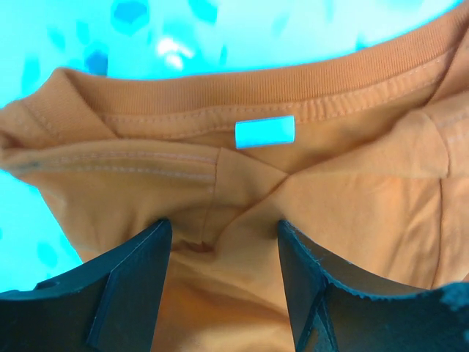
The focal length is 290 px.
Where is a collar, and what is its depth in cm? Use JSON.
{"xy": [293, 77], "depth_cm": 12.9}
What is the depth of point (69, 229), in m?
0.14
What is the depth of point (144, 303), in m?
0.10
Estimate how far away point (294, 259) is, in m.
0.11
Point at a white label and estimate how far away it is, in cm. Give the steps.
Pixel: (265, 132)
Edges: (235, 135), (295, 128)
Size in pixels = sqrt((295 - 235)**2 + (135 - 128)**2) = 60 px
Actual size ~ 2.8 cm
Depth = focal length * actual size / size in pixels = 290 * 2.8 / 60 = 13.5 cm
